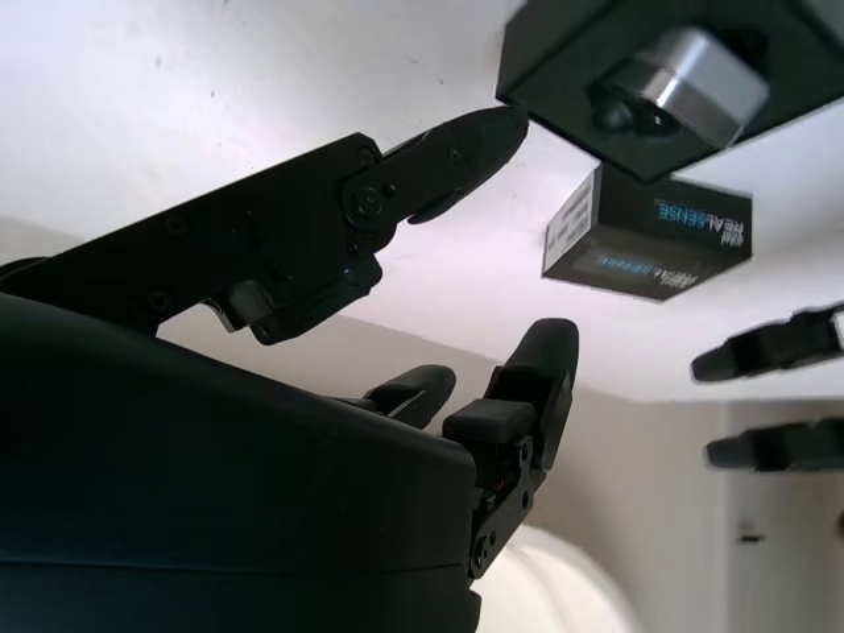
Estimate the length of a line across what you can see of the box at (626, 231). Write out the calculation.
True size ~ 11.6 cm
Edges: (555, 217), (751, 256)
Size in pixels = sqrt((751 - 555)**2 + (256 - 217)**2) = 200 px
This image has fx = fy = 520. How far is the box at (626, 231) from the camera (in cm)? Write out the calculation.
Distance = focal length * true size / size in pixels = 520 * 11.6 / 200 = 30.2 cm
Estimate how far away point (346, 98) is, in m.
0.277
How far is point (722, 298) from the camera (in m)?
0.454
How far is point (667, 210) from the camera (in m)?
0.285
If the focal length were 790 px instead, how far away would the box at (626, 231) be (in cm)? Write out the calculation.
Distance = focal length * true size / size in pixels = 790 * 11.6 / 200 = 45.8 cm
